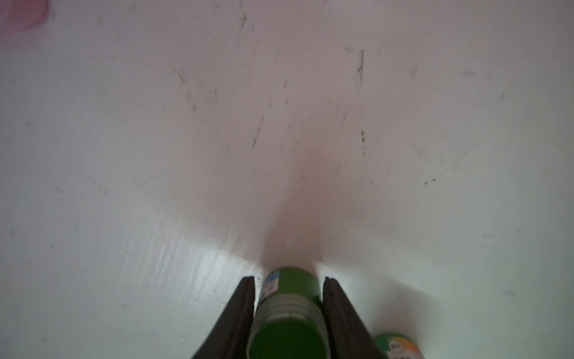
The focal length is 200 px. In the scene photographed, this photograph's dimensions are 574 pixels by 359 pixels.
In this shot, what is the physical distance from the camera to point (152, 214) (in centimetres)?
10.8

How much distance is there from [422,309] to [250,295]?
0.311 ft

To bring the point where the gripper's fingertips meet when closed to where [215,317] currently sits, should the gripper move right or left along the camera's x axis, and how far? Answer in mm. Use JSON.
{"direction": "left", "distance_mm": 42}

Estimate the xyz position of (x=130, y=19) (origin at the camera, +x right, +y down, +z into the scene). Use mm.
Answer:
(-76, -71, 97)

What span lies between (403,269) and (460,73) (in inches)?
3.72

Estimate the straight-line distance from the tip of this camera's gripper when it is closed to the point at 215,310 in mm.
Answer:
51

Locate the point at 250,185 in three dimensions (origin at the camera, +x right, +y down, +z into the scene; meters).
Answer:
(-0.020, 0.004, 0.105)

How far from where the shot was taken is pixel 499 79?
93 millimetres

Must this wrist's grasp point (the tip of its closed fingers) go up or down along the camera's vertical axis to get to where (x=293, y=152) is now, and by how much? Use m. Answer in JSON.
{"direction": "up", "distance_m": 0.062}

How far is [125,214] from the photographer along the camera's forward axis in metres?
0.109

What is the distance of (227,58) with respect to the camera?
9.7 centimetres

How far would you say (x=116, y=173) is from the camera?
0.106 metres

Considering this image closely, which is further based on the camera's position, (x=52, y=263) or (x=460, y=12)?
(x=52, y=263)

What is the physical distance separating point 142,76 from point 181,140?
1.35 inches

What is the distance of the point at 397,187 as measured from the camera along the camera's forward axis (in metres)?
0.102

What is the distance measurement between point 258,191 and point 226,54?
2.56 inches

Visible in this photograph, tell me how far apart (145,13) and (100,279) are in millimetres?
136

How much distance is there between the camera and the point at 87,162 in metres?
0.106

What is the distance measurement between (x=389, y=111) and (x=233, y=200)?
8.9 centimetres

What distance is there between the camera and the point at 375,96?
97mm

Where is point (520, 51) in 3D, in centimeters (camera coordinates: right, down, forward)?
(10.7, -5.4, 9.2)

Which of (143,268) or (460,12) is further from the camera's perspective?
(143,268)

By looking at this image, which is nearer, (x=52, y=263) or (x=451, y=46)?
(x=451, y=46)

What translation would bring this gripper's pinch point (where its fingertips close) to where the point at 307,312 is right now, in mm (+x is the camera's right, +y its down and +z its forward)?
(7, -4, -22)

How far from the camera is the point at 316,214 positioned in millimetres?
106
